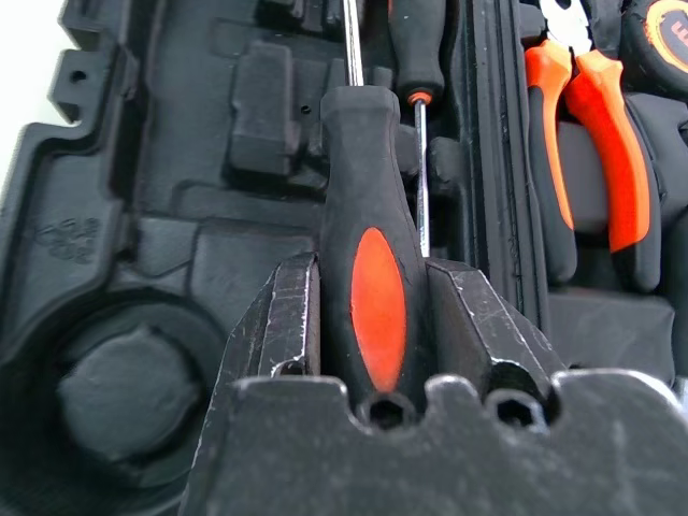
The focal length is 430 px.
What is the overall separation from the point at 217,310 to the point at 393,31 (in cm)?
12.8

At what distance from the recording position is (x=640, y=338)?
14.2 cm

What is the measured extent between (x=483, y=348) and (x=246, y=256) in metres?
0.08

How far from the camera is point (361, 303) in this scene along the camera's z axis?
80mm

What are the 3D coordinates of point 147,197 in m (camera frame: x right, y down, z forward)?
(-0.064, -0.020, 0.141)

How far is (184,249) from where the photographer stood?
12.9cm

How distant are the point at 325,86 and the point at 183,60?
5.6 cm

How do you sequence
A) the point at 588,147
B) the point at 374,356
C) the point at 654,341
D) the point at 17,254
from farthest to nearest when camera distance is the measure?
the point at 588,147 → the point at 654,341 → the point at 17,254 → the point at 374,356

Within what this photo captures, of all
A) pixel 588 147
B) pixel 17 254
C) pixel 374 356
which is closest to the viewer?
pixel 374 356

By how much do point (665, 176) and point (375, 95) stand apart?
134 mm

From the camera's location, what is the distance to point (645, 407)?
0.04m

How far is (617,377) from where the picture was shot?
49 millimetres

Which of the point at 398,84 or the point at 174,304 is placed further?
the point at 398,84

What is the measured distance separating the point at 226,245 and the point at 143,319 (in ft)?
0.10

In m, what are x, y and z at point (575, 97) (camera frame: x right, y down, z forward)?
(0.097, -0.066, 0.173)

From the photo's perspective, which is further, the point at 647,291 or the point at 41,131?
the point at 647,291

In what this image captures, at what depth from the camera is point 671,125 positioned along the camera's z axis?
174 millimetres

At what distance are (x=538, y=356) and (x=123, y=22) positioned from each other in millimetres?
157

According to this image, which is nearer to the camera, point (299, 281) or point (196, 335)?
point (299, 281)

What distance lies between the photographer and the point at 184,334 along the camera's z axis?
12.1 cm

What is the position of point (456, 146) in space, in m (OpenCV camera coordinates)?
(0.042, -0.040, 0.152)

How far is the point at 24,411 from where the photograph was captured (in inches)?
4.21

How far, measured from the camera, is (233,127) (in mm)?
138
